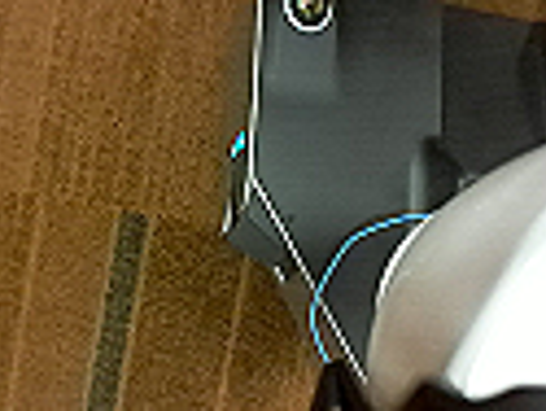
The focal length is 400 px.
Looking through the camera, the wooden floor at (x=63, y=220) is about 67.2 centimetres away.
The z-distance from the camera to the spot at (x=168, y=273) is 70.3 centimetres.
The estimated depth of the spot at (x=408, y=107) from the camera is 43.7 centimetres.
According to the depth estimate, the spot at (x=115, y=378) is 70.6 centimetres from the camera.
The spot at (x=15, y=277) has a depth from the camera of 67.0 centimetres.
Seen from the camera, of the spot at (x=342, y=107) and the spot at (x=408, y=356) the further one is the spot at (x=342, y=107).
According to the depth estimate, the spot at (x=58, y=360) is 69.0 centimetres from the camera.
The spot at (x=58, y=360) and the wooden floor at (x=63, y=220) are 23.8 centimetres apart.
